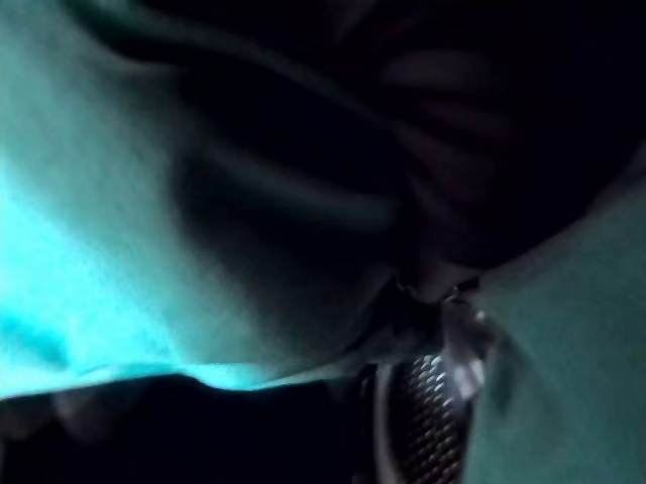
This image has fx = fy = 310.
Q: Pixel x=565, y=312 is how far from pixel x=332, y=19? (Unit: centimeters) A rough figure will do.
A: 6
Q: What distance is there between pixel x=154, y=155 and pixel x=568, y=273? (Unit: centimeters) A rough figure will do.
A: 6
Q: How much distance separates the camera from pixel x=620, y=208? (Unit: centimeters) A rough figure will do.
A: 5
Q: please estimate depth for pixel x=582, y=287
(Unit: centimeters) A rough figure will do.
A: 5
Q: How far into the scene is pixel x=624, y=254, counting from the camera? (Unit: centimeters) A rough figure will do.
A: 4
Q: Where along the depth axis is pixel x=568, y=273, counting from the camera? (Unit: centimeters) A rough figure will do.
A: 5
